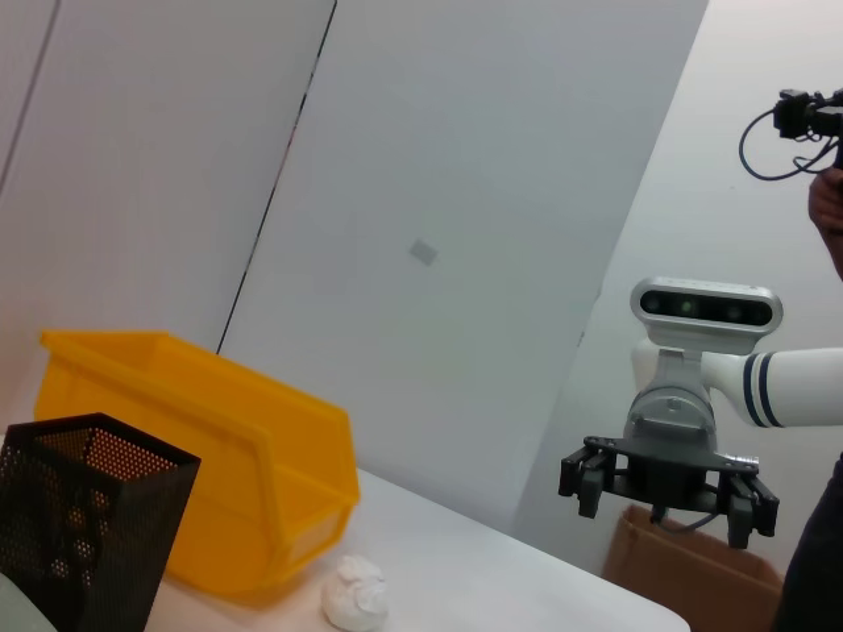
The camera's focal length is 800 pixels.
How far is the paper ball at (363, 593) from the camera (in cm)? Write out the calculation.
Physical span: about 4.3 cm
Endpoints: (323, 593), (386, 593)
Span in pixels = 386 - 323 = 63 px
Distance = focal length * physical span / span in pixels = 800 * 4.3 / 63 = 54.6 cm
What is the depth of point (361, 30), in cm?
92.4
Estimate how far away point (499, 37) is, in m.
0.892
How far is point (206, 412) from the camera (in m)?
0.508
